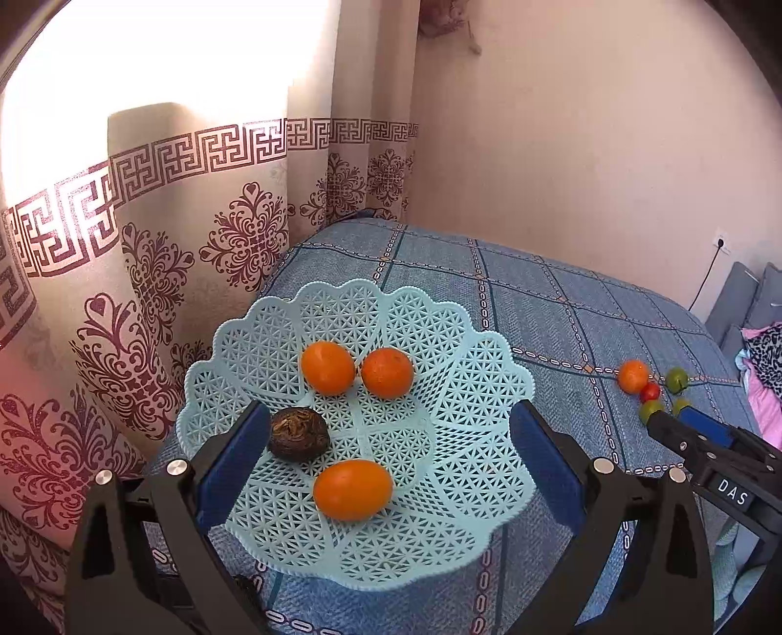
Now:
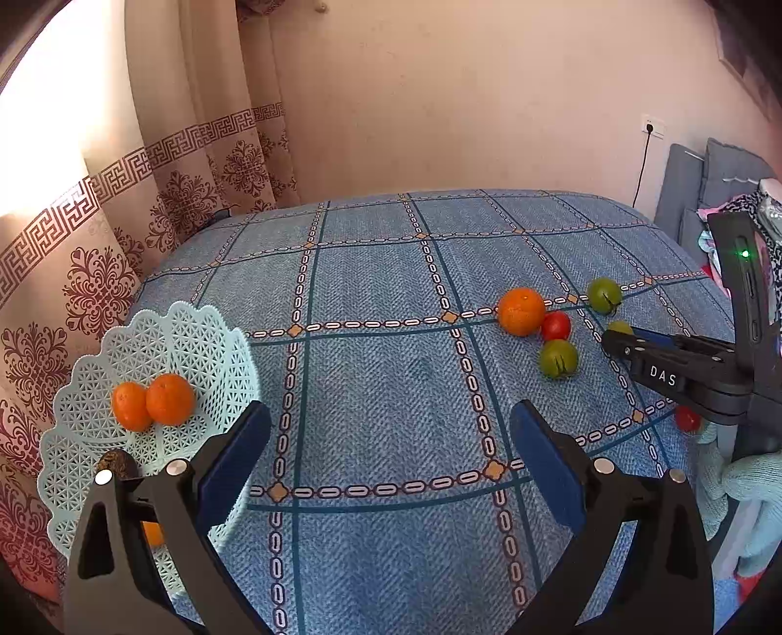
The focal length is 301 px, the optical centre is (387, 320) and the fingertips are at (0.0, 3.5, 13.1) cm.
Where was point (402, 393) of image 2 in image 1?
[566, 412]
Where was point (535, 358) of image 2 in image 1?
[636, 410]
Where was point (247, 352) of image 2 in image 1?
[504, 353]
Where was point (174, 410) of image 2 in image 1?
[400, 384]
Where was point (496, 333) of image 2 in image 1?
[615, 387]
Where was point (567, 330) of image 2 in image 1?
[657, 396]
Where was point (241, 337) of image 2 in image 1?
[494, 339]
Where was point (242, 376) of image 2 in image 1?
[482, 371]
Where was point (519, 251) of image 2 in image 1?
[626, 333]
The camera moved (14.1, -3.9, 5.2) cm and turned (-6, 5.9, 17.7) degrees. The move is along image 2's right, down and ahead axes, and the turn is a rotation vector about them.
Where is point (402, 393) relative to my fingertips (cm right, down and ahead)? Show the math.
Match in image 1: (566, 412)
Lens distortion: too large to triangulate
Depth by eye: about 19.6 cm
Right of the camera = (x - centre x) * depth / focal length = (402 - 387) * 19.6 / 301 = 1.0 cm
Down from the camera = (y - centre y) * depth / focal length = (393 - 320) * 19.6 / 301 = 4.8 cm
Offset = (right, down, depth) - fingertips = (1.0, 4.8, 19.6) - (0.0, 3.5, 13.1) = (1.0, 1.3, 6.5) cm
Between the fingers? no
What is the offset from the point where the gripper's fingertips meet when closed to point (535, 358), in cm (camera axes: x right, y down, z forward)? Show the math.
Match in image 1: (636, 410)
Lens distortion: too large to triangulate
Depth by eye: about 20.7 cm
Right of the camera: about 11.2 cm
Down from the camera: about 2.9 cm
Offset = (right, down, depth) - fingertips = (11.2, 2.9, 20.7) - (0.0, 3.5, 13.1) = (11.2, -0.6, 7.6) cm
Between the fingers? no
